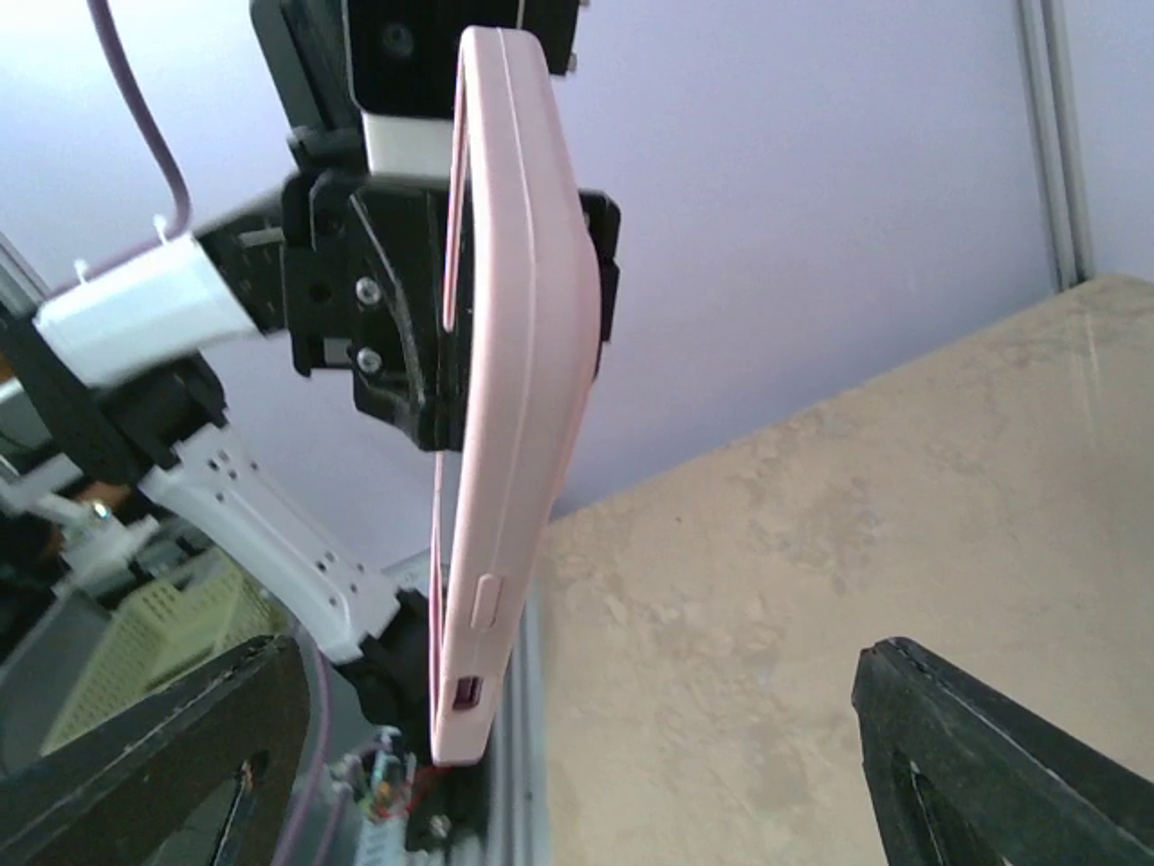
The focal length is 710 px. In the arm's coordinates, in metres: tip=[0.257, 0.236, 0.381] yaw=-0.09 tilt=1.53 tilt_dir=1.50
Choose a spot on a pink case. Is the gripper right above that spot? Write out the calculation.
Pink case: at (514, 361)
Spot straight below the gripper: below the picture
Offset right in the picture ≈ 0.012 m
Offset up in the picture ≈ 0.004 m
Picture right, in the arm's axes = (cos(yaw), sin(yaw)) = (cos(-0.09), sin(-0.09)) = (0.996, -0.090)
Picture up, in the arm's axes = (-sin(yaw), cos(yaw)) = (0.090, 0.996)
Move = offset right × picture right + offset up × picture up = 0.012 × (0.996, -0.090) + 0.004 × (0.090, 0.996) = (0.012, 0.003) m
New position = tip + move = (0.257, 0.236) + (0.012, 0.003) = (0.269, 0.239) m
Distance to move = √(0.012² + 0.003²) = 0.012 m
Lined up (within 0.02 m)? 0.012 < 0.02, so yes
